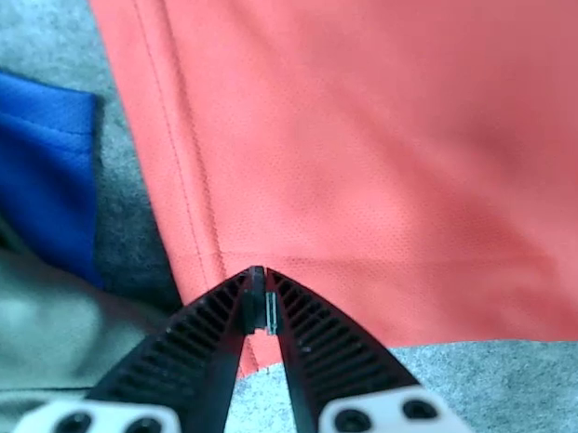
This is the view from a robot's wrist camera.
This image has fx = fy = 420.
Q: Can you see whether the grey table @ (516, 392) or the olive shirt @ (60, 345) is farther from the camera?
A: the grey table
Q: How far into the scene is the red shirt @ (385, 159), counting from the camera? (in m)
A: 0.147 metres
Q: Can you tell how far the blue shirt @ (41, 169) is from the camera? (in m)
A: 0.130 metres
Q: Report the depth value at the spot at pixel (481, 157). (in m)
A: 0.150 metres
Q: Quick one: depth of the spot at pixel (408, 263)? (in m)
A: 0.165 metres
